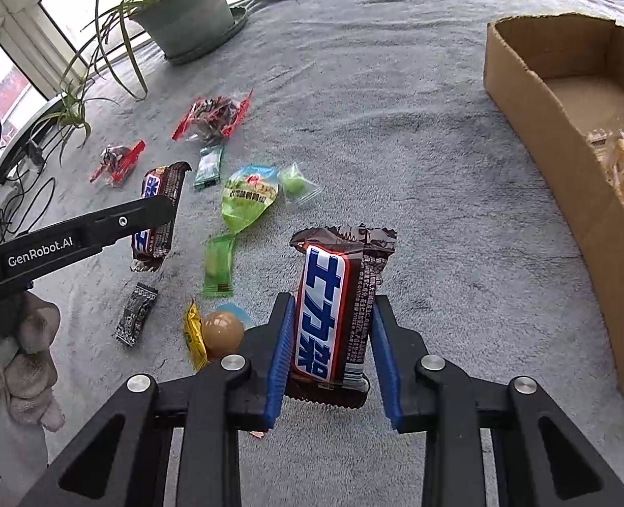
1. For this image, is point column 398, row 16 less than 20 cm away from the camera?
No.
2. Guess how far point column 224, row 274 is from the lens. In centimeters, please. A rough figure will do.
20
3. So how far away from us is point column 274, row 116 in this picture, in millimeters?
258
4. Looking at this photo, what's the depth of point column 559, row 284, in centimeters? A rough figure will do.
14
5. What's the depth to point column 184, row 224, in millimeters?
239
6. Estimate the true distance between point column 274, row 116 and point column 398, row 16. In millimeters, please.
205
